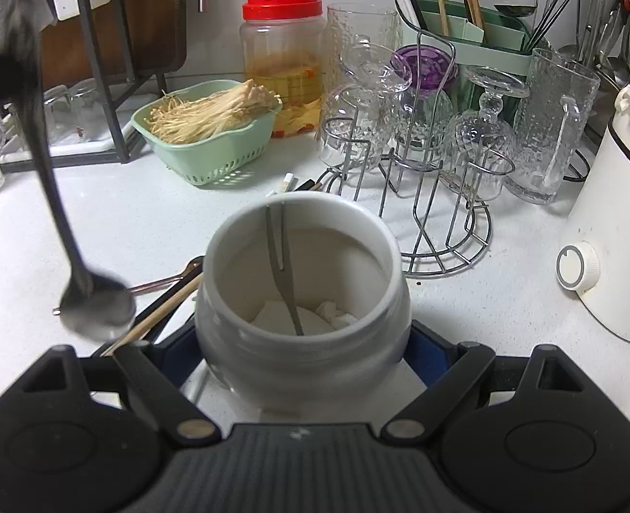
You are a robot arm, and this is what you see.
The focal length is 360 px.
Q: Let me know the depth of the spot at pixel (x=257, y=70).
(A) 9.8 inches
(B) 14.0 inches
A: B
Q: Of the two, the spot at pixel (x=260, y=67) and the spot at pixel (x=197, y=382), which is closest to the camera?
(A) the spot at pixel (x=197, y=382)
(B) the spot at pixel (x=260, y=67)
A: A
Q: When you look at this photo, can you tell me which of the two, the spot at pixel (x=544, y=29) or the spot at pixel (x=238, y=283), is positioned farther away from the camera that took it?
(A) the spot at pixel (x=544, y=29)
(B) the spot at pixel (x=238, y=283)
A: A
